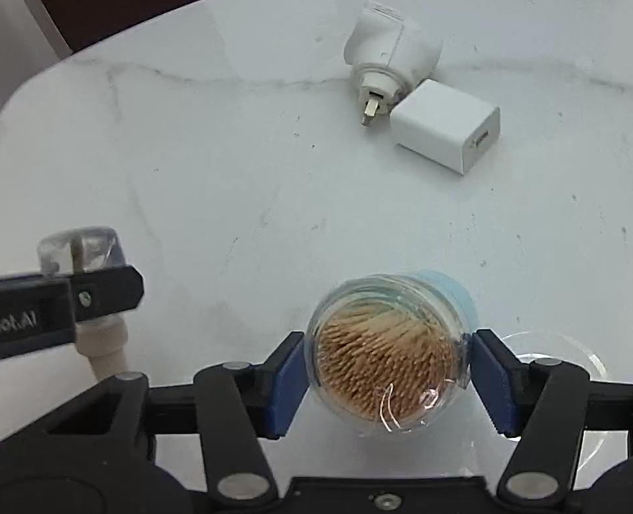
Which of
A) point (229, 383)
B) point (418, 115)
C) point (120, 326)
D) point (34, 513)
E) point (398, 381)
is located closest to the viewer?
point (34, 513)

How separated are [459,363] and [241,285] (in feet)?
0.532

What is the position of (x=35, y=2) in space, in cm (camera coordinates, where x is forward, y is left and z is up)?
(185.3, 138.8, 115.4)

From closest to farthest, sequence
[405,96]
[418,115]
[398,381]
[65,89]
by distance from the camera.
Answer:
[398,381] < [418,115] < [405,96] < [65,89]

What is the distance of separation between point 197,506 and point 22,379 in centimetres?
28.5

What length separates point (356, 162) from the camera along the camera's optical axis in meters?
0.288

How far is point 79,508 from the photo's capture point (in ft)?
0.171

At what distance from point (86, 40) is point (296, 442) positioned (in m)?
2.495

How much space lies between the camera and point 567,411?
0.237ft

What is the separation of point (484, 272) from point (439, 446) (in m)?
0.086

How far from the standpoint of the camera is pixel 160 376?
247 mm

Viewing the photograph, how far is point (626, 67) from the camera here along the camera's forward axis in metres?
0.273

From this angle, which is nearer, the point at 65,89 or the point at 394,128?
the point at 394,128

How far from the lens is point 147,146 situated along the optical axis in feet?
1.187

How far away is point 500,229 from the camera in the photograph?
0.237 meters

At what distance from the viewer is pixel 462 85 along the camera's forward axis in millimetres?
302

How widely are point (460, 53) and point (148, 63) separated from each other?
300 millimetres

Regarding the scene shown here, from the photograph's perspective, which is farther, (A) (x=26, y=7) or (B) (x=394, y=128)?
(A) (x=26, y=7)

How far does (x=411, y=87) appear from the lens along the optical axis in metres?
0.284

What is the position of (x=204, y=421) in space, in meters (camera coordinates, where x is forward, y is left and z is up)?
(0.079, 0.019, -0.028)

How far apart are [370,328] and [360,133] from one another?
20.1 cm

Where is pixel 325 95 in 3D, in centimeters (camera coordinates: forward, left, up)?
(33.3, -0.5, 11.2)

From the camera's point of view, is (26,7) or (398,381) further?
(26,7)
